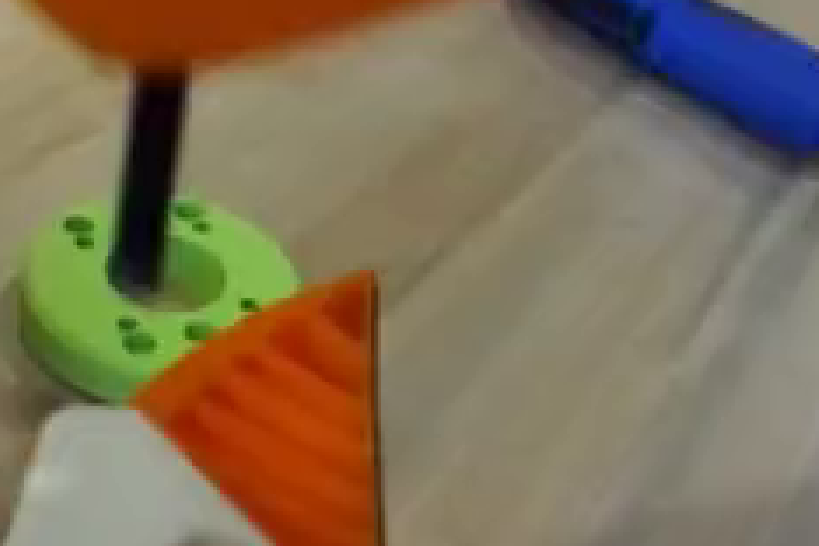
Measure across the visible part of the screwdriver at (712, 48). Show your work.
Actual size ≈ 4.4 cm
Edges: (687, 93), (734, 11)
Apparent size = √((734 − 687)² + (93 − 11)²) = 95 px
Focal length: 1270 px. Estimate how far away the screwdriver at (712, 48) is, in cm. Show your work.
Distance = focal length × actual size ÷ apparent size = 1270 × 4.4 ÷ 95 = 58.8 cm
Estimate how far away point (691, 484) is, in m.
0.409
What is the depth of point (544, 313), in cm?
46.2
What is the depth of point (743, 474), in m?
0.417
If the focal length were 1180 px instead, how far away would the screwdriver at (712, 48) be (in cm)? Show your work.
Distance = focal length × actual size ÷ apparent size = 1180 × 4.4 ÷ 95 = 54.7 cm
